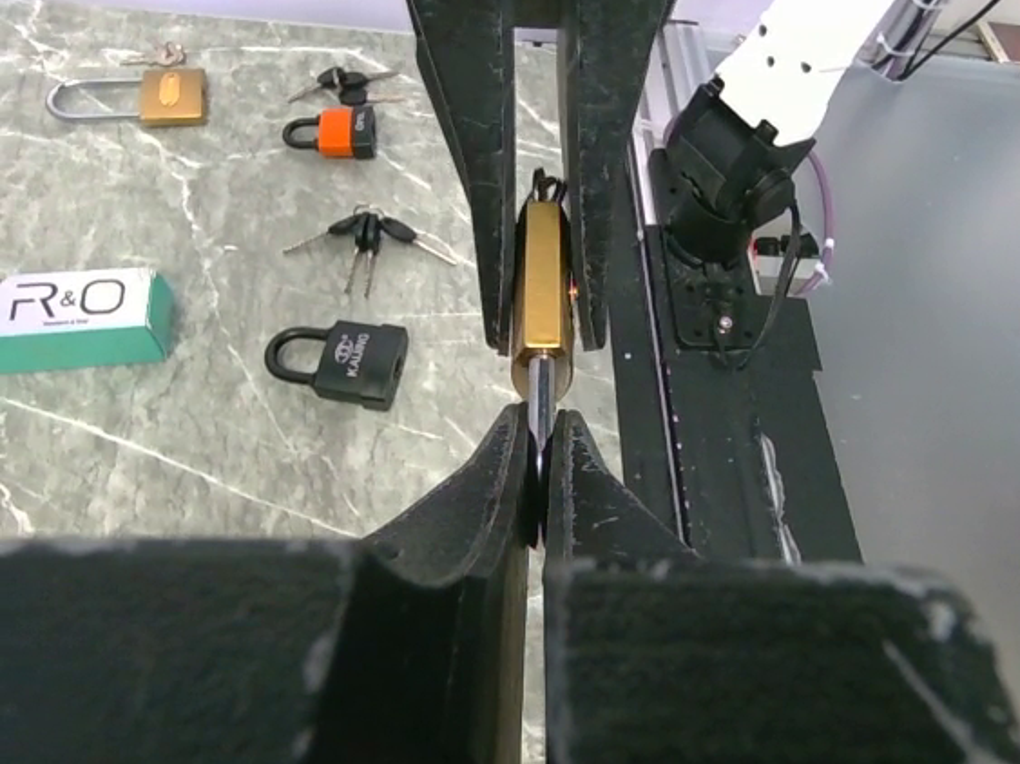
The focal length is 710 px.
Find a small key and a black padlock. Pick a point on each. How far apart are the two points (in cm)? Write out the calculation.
Small key: pixel (171, 55), depth ≈ 60.0 cm
Black padlock: pixel (365, 355), depth ≈ 45.8 cm
Offset across the image ≈ 33.0 cm
Depth offset = 60.0 - 45.8 = 14.2 cm
Distance = √(offset across the image² + depth offset²) = √(33.0² + 14.2²) = 35.9 cm
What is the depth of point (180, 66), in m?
0.598
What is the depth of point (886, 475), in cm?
49.9
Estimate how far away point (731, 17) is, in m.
0.730
